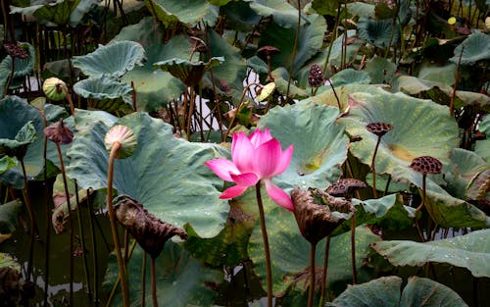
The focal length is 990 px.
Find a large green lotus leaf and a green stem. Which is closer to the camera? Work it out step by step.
Large green lotus leaf: at (155, 174), depth: about 283.5 cm
Green stem: at (265, 243), depth: about 242.3 cm
Depths: 242.3 < 283.5
Answer: green stem
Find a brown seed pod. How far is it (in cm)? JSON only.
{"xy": [426, 165], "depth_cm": 275.9}
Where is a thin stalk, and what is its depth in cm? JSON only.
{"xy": [71, 225], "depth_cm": 331.6}
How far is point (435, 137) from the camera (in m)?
3.523
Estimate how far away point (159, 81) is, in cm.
412.3
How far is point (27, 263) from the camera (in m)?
3.788
